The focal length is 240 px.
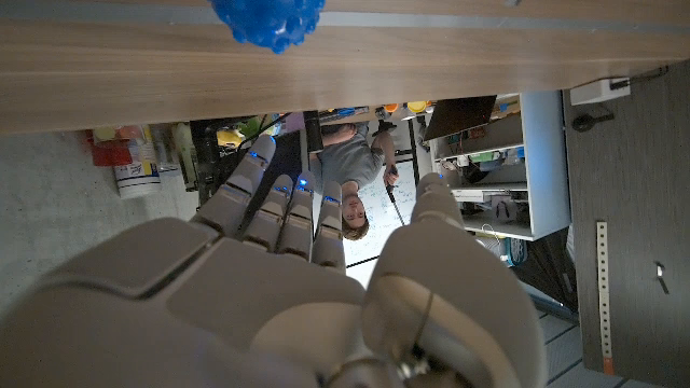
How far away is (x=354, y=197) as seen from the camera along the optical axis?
61.77 inches
